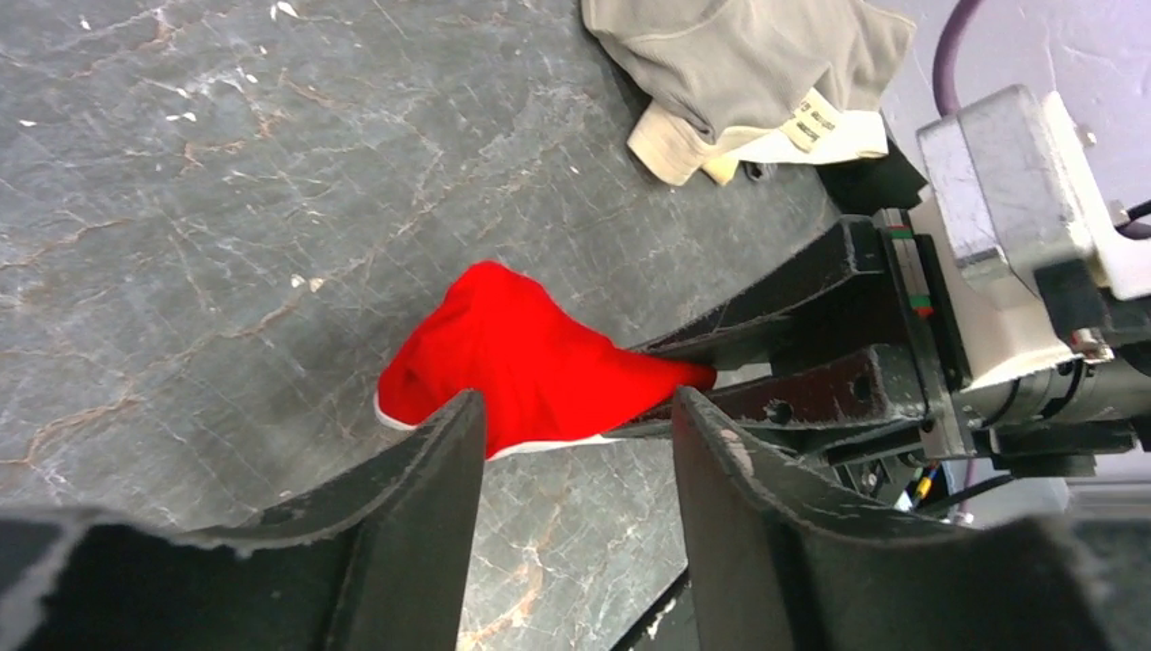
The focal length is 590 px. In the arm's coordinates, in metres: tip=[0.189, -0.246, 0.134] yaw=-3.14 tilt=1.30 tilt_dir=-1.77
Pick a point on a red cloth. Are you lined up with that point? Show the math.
Red cloth: at (565, 385)
Going straight down, the gripper lands at: (408, 455)
Error right in the image: about 0.024 m
Error up in the image: about 0.016 m
Image right, in the arm's axes = (cos(yaw), sin(yaw)) = (cos(-3.14), sin(-3.14)) = (-1.000, -0.002)
Image up, in the arm's axes = (-sin(yaw), cos(yaw)) = (0.002, -1.000)
Move = error right * image right + error up * image up = 0.024 * (-1.000, -0.002) + 0.016 * (0.002, -1.000) = (-0.024, -0.016) m
Target = tip + move = (0.189, -0.246) + (-0.024, -0.016) = (0.165, -0.262) m
Distance to move = sqrt((-0.024)^2 + (-0.016)^2) = 0.029 m
Lined up (within 0.02 m)? 0.029 >= 0.02, so no
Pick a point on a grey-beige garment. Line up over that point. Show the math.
Grey-beige garment: at (733, 61)
Going straight down, the gripper lands at: (408, 455)
Error right in the image: about 0.163 m
Error up in the image: about 0.250 m
Image right, in the arm's axes = (cos(yaw), sin(yaw)) = (cos(-3.14), sin(-3.14)) = (-1.000, -0.002)
Image up, in the arm's axes = (-sin(yaw), cos(yaw)) = (0.002, -1.000)
Move = error right * image right + error up * image up = 0.163 * (-1.000, -0.002) + 0.250 * (0.002, -1.000) = (-0.163, -0.250) m
Target = tip + move = (0.189, -0.246) + (-0.163, -0.250) = (0.026, -0.496) m
Distance to move = sqrt((-0.163)^2 + (-0.250)^2) = 0.298 m
Already lined up (within 0.02 m)? 0.298 >= 0.02, so no
